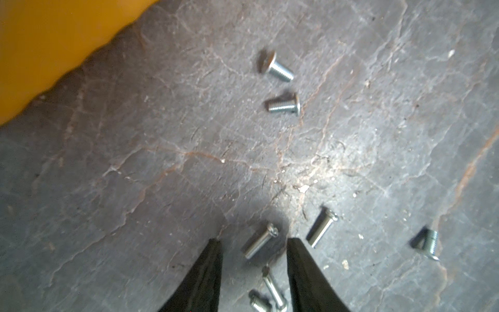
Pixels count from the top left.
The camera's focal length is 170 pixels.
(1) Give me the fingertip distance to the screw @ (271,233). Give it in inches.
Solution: Approximately 0.5 inches.
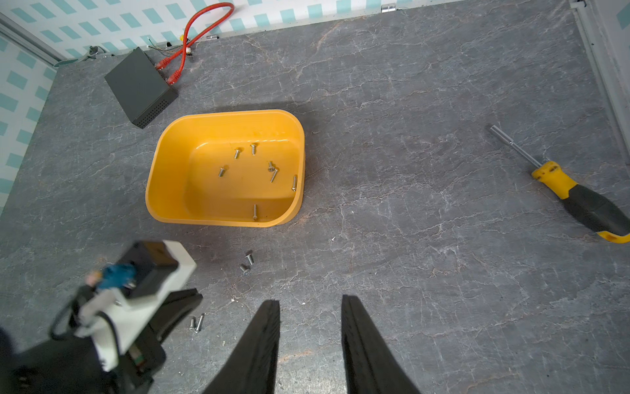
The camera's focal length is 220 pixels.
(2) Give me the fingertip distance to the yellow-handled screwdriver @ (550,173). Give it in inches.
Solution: Approximately 14.3 inches.
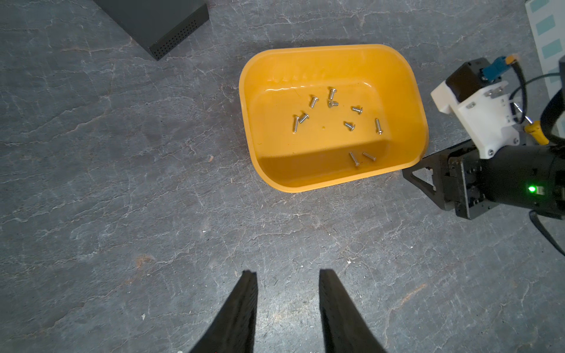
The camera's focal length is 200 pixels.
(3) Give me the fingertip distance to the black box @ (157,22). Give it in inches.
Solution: Approximately 12.7 inches.
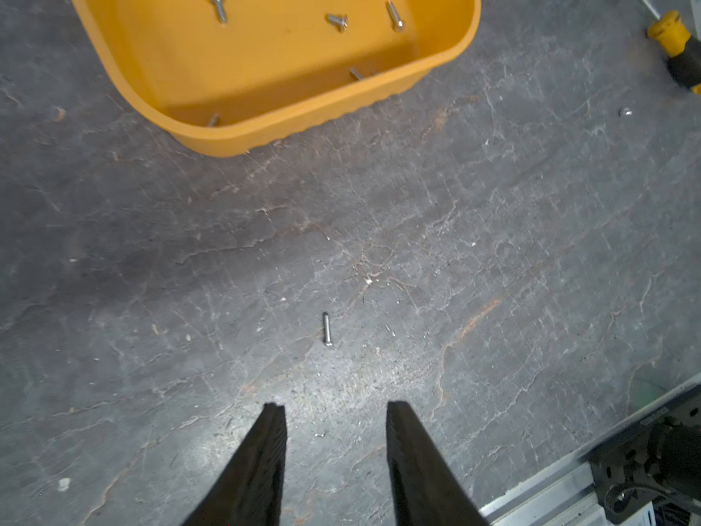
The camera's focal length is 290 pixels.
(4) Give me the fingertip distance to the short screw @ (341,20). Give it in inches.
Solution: Approximately 10.7 inches.
